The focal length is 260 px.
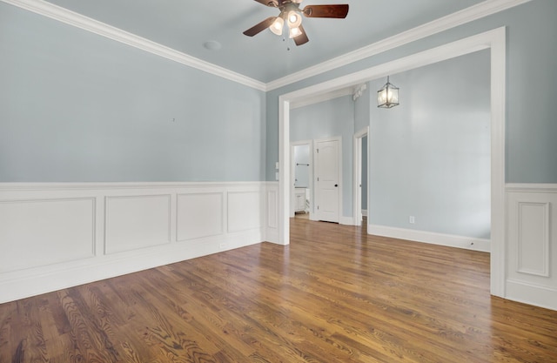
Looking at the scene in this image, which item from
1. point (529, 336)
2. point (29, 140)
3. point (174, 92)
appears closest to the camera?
point (529, 336)

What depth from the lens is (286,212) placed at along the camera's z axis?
4492 millimetres

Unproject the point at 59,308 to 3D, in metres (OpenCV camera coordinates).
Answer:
(-1.88, 1.09, 2.26)

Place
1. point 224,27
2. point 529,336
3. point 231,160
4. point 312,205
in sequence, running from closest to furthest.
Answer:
point 529,336
point 224,27
point 231,160
point 312,205

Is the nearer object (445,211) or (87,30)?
(87,30)

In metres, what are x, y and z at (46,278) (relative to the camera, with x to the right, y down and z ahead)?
(-2.26, 0.95, 2.56)

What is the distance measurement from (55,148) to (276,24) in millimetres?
2492

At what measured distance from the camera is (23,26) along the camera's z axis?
97.9 inches

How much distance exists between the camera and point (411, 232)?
4762 millimetres

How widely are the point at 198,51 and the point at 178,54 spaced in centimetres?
28

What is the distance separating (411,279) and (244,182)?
277 cm

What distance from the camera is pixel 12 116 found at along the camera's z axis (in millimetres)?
2426

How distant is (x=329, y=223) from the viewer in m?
6.66

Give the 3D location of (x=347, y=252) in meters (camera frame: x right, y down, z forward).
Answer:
(1.05, 1.07, 4.01)

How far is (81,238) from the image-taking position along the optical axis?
278cm

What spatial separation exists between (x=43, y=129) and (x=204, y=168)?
1.82 meters

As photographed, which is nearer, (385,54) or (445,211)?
(385,54)

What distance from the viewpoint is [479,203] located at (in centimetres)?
411

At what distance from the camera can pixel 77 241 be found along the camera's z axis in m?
2.75

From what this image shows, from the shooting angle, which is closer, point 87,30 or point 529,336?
point 529,336

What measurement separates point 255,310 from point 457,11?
3469mm

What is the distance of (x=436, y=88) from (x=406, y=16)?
221 centimetres

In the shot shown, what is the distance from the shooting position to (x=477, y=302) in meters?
2.37
